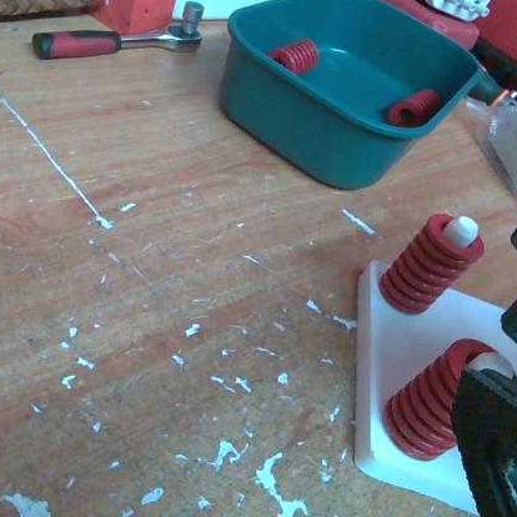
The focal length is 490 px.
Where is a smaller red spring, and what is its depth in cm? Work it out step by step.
Pixel: (430, 264)
Endpoints: (409, 245), (449, 285)
Size in pixels = sqrt((449 - 409)^2 + (285 - 245)^2) = 57 px
Physical size: about 2.8 cm
Distance = focal length * physical size / size in pixels = 490 * 2.8 / 57 = 24.1 cm
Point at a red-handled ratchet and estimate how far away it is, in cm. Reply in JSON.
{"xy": [180, 36], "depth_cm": 41.9}
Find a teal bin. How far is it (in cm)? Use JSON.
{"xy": [322, 118], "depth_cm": 31.3}
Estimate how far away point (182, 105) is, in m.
0.369
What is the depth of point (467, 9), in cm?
59.4
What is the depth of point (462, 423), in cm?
9.2
